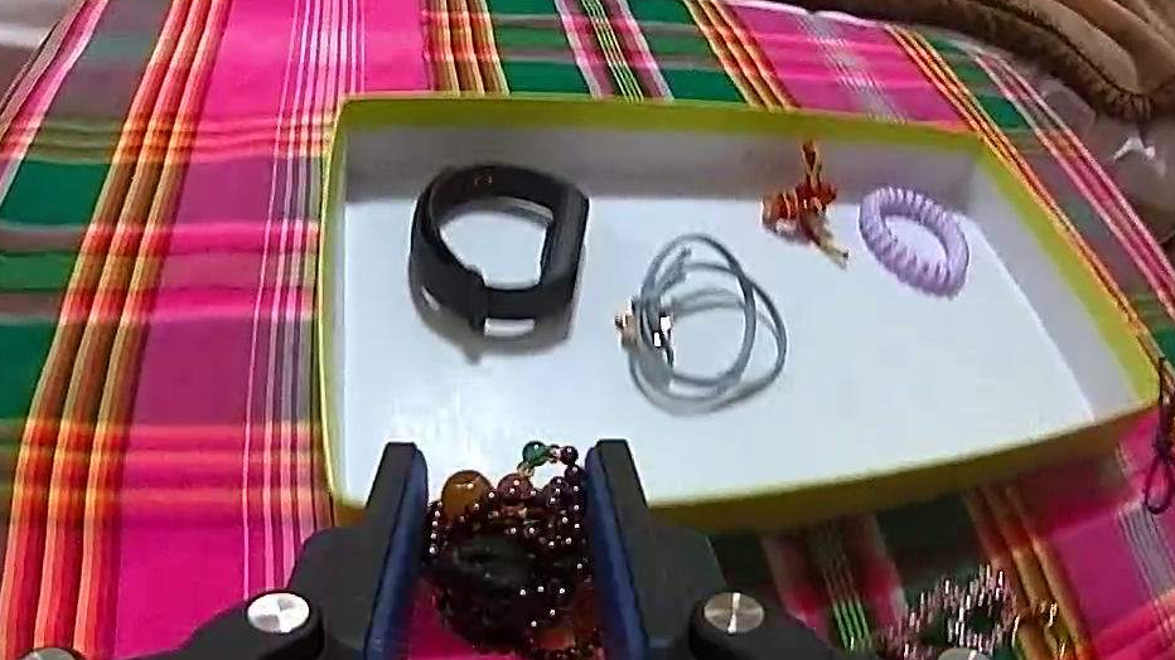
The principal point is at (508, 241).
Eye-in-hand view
Operator: so where's the black wristband relative to the camera? x, y, z please, in cm, axes x right, y down, z forward.
Robot: (-1.8, 0.3, 22.4)
